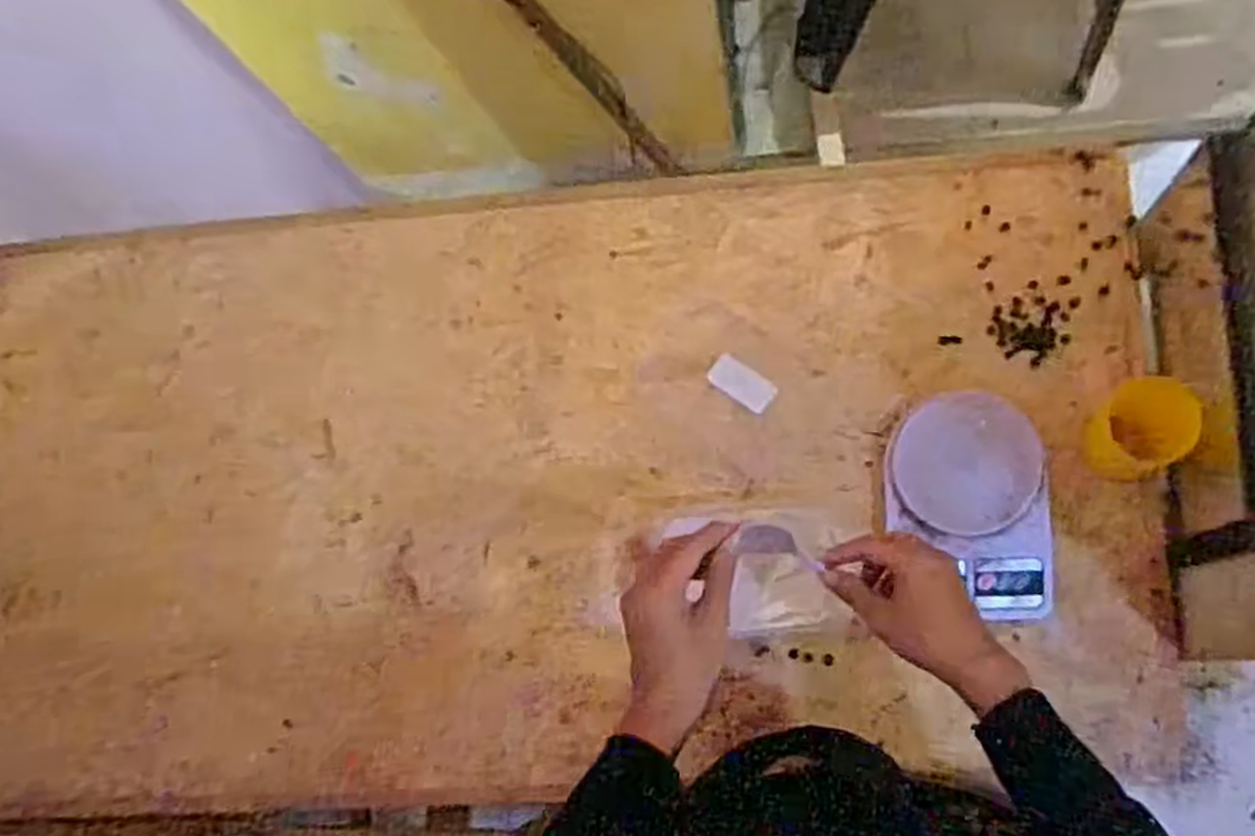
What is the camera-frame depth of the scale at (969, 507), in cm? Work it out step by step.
Edge pixels: (986, 392), (986, 619)
Real size across the line of sight ≈ 19.8 cm
Size in the image = 619 - 392 = 227 px
Focal length ≈ 920 px
Distance = focal length · real size / size in the image = 920 · 19.8 / 227 = 80.2 cm
